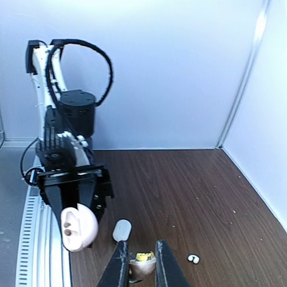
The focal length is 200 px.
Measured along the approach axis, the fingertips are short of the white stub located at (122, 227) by 11.7 inches.
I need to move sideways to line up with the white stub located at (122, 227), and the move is 1.8 inches to the left.
